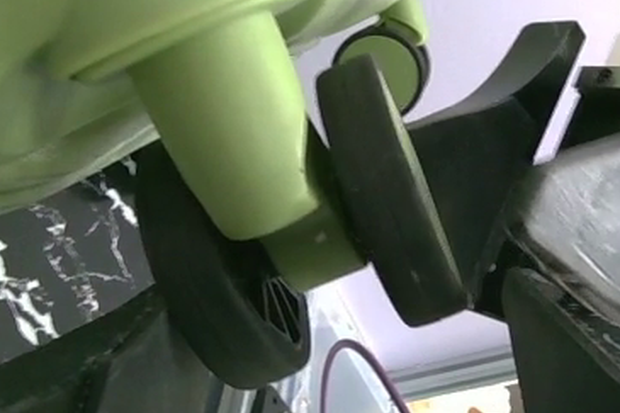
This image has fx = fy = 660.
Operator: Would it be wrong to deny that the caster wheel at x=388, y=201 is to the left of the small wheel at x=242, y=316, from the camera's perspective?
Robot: No
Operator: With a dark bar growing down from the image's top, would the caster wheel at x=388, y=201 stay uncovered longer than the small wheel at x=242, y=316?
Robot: No
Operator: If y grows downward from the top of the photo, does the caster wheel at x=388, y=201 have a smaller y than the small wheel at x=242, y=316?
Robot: Yes
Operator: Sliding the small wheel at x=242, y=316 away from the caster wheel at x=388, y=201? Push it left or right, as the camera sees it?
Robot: Left
